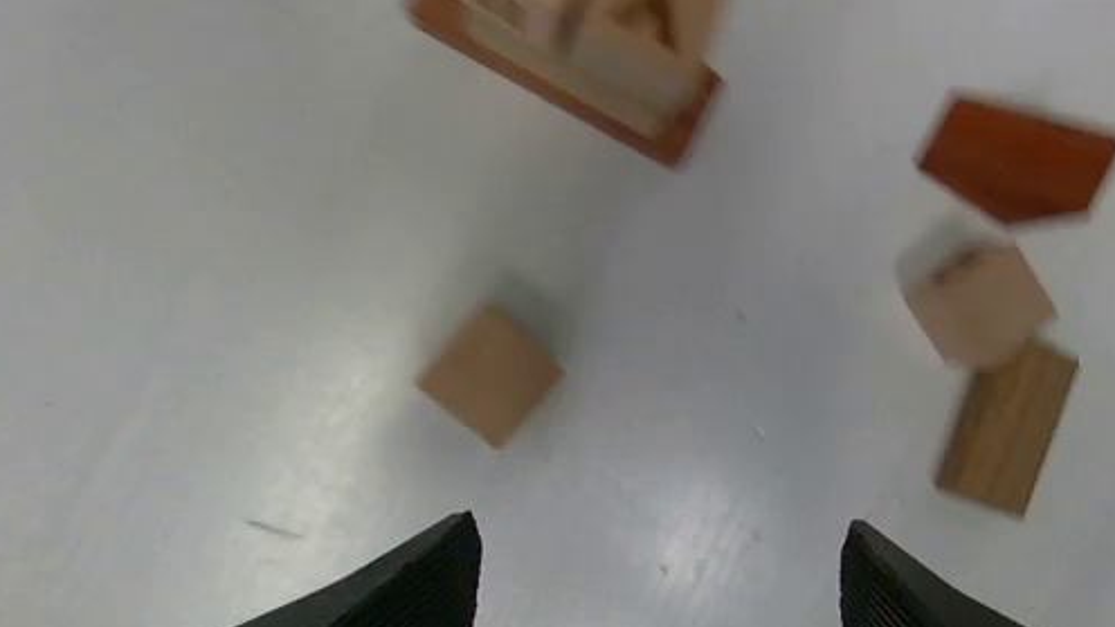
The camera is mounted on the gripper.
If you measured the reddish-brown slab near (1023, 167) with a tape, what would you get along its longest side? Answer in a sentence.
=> It's 0.057 meters long.
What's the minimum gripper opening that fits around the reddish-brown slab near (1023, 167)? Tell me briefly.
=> Close to 0.036 meters.
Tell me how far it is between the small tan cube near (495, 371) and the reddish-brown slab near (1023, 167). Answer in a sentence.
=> It comes to 0.179 meters.
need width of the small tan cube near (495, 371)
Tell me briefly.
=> Roughly 0.031 meters.
